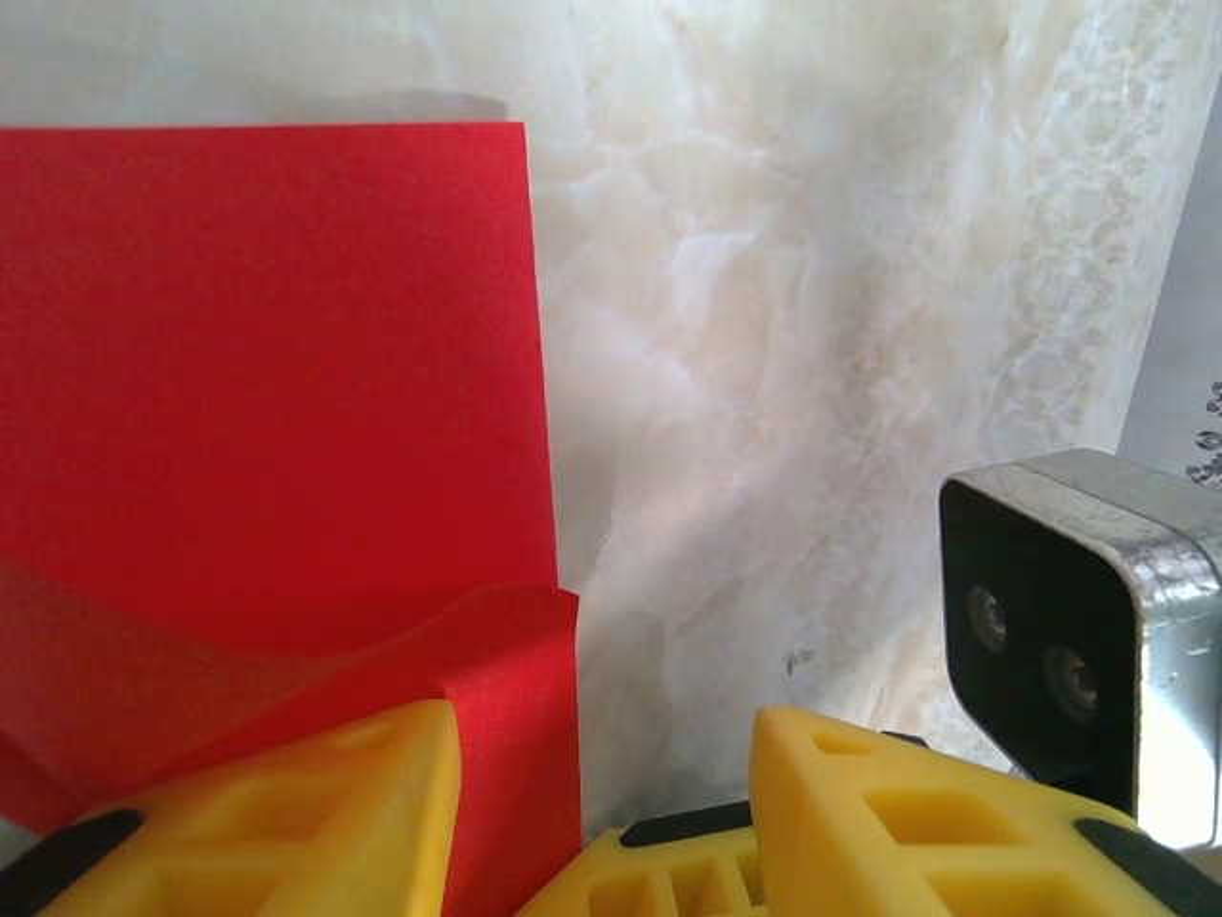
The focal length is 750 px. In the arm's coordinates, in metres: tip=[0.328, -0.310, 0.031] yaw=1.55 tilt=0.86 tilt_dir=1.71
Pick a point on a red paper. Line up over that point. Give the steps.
Red paper: at (268, 362)
Where the gripper would land: (527, 693)
Offset right in the image ~ -0.028 m
Offset up in the image ~ 0.049 m
Image right, in the arm's axes = (cos(yaw), sin(yaw)) = (cos(1.55), sin(1.55)) = (0.021, 1.000)
Image up, in the arm's axes = (-sin(yaw), cos(yaw)) = (-1.000, 0.021)
Move = offset right * image right + offset up * image up = -0.028 * (0.021, 1.000) + 0.049 * (-1.000, 0.021) = (-0.050, -0.027) m
New position = tip + move = (0.328, -0.310) + (-0.050, -0.027) = (0.278, -0.337) m
Distance to move = sqrt((-0.050)**2 + (-0.027)**2) = 0.057 m
Lined up before the move (within 0.02 m)? 0.057 >= 0.02, so no
